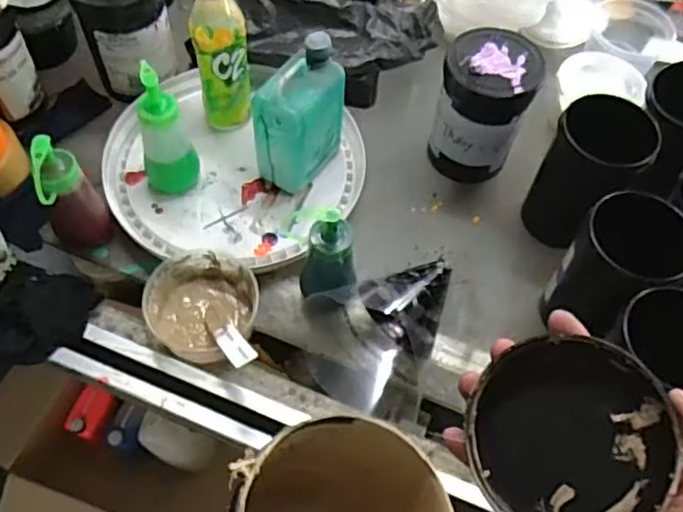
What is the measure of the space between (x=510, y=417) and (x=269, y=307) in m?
0.391

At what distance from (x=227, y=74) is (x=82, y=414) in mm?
839

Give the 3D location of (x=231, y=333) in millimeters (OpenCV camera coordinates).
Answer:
(-108, 76, 632)

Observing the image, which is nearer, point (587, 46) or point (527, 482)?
point (527, 482)

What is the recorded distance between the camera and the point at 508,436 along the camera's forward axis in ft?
1.237

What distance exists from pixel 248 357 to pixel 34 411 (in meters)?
0.875

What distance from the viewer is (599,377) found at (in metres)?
0.357

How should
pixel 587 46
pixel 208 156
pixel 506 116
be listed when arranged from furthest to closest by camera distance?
pixel 587 46 → pixel 208 156 → pixel 506 116

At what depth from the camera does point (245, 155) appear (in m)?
0.801

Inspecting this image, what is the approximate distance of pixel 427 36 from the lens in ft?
2.819

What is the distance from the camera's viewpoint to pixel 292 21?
0.808 metres

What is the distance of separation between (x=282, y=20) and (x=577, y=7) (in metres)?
0.442

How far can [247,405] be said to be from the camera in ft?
2.117

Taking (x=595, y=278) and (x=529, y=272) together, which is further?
(x=529, y=272)

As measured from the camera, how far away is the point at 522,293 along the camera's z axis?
738mm

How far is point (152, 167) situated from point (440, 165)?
0.349 metres

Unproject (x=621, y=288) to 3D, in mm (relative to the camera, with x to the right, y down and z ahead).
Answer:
(272, 31, 622)

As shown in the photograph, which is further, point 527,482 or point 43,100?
point 43,100

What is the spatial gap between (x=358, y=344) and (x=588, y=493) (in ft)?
1.217

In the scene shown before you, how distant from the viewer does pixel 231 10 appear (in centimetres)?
68.8

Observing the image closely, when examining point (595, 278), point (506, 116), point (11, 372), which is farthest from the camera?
point (11, 372)

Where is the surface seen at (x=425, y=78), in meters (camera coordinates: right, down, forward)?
(0.113, -0.241, 0.870)

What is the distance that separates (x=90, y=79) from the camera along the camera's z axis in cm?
84.2
